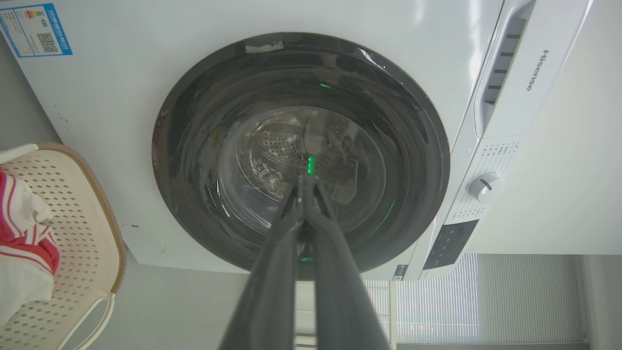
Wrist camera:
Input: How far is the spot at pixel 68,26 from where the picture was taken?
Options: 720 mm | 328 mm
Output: 328 mm
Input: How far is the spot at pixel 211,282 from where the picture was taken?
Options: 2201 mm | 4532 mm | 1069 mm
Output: 1069 mm
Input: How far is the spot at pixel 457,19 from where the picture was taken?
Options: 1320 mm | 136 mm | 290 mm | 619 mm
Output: 290 mm
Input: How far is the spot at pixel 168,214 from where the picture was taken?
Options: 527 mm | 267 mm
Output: 527 mm
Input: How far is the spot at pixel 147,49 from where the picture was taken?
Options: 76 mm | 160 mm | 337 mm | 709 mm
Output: 337 mm
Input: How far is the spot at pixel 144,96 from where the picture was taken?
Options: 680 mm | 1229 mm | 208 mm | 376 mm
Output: 376 mm
